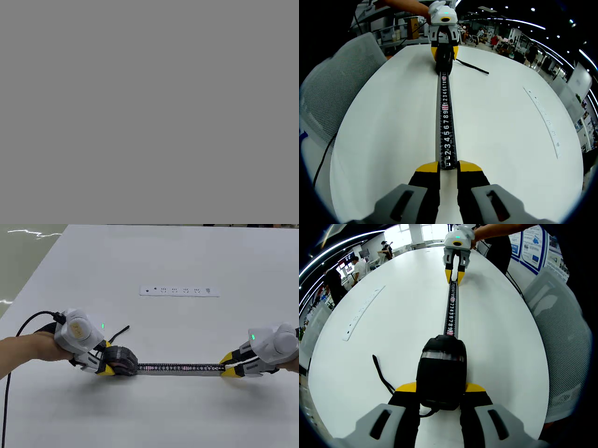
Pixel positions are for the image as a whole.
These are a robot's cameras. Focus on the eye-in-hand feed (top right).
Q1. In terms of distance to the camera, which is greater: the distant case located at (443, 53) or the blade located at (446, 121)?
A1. The distant case

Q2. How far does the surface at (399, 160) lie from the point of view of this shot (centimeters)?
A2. 12.1 cm

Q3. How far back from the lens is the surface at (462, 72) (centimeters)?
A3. 29.4 cm

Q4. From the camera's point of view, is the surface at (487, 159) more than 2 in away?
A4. Yes

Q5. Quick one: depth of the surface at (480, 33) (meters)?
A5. 3.580 m

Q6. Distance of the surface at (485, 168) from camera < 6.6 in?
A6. Yes

